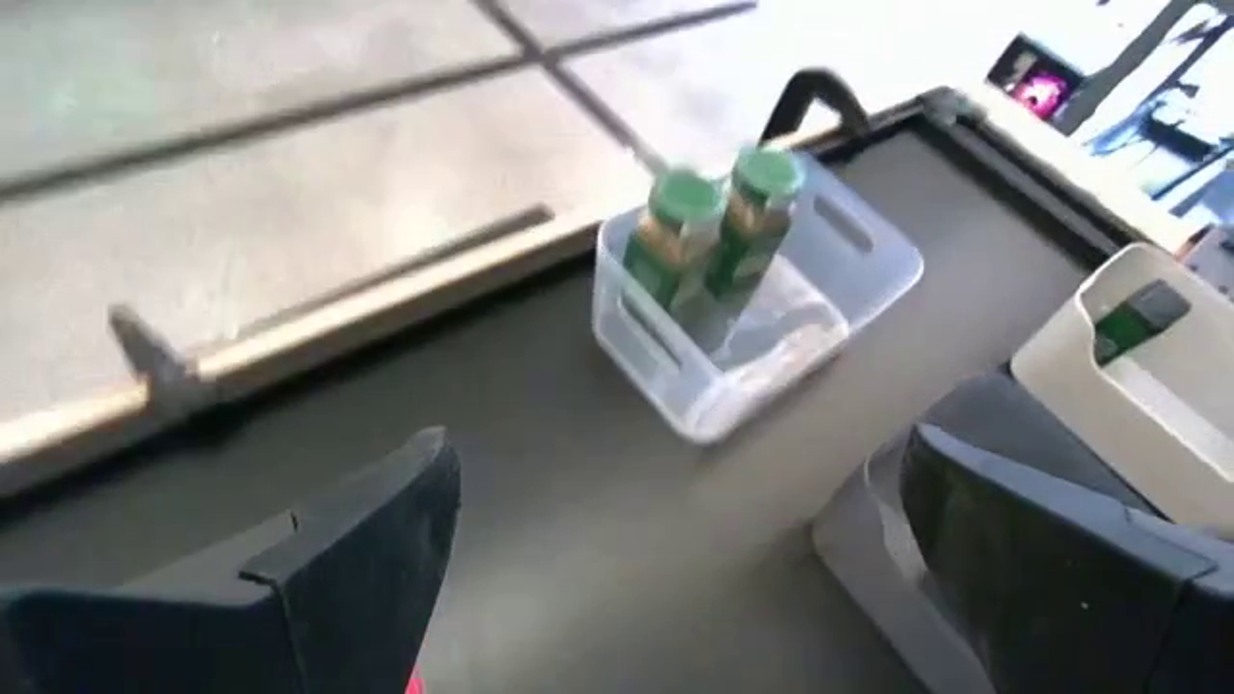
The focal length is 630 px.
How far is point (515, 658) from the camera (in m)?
0.33
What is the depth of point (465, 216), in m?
1.58
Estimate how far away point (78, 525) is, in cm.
32.4
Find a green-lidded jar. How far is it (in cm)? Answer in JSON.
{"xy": [768, 174], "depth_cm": 41.2}
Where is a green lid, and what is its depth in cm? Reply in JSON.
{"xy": [687, 199], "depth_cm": 38.7}
